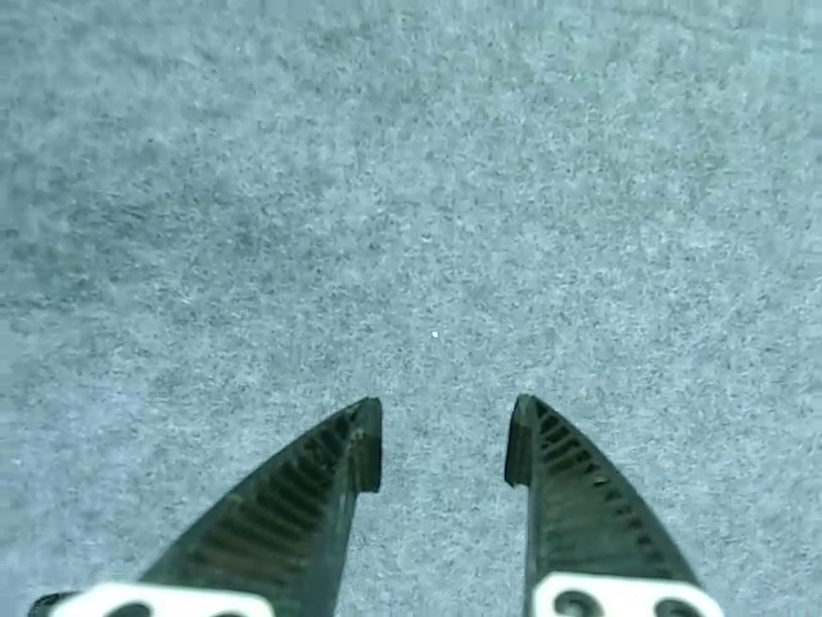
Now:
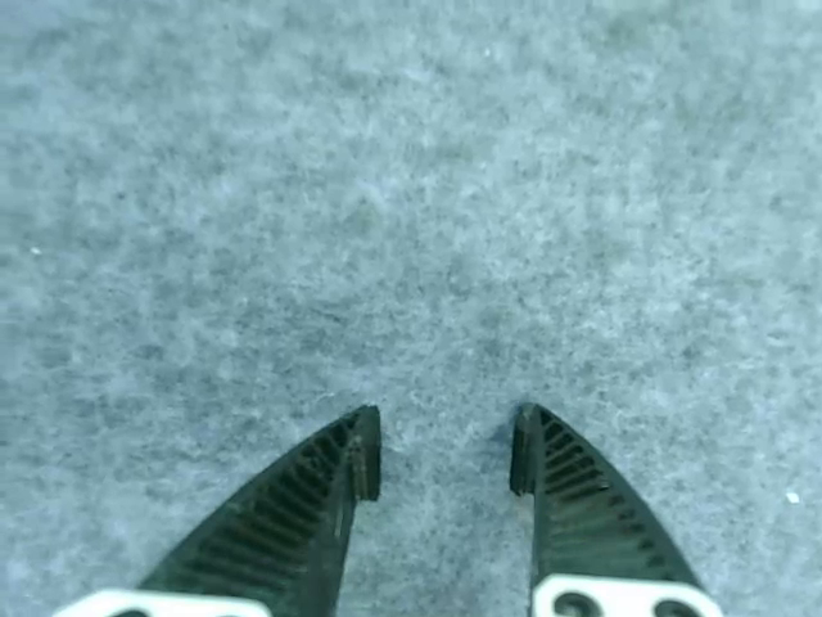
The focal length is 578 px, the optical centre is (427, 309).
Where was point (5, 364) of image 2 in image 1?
out of view
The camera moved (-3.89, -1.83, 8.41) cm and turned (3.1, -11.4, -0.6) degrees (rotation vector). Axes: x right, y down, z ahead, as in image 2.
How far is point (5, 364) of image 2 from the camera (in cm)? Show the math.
In image 1: out of view, so can't triangulate
Depth ≈ 12.6 cm
